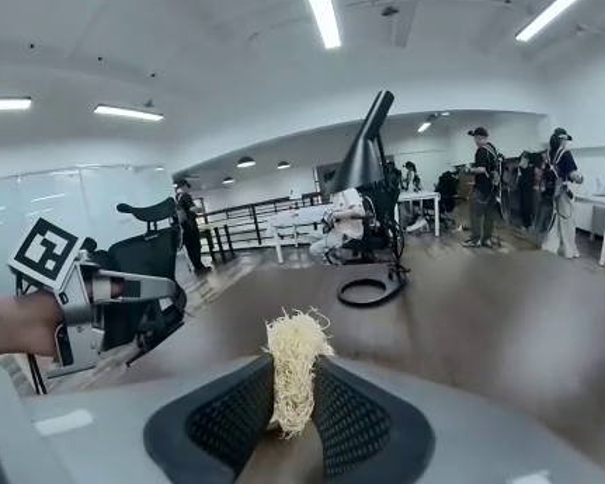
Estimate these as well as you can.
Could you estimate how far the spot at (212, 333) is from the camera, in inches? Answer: 17.9 in
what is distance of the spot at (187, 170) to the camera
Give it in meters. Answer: 4.488 m
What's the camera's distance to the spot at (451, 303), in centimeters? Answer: 40.9 cm
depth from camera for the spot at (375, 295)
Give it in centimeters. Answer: 51.3 cm
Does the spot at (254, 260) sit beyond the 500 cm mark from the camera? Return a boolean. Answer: false
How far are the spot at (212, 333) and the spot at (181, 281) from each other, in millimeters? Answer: 3182 mm
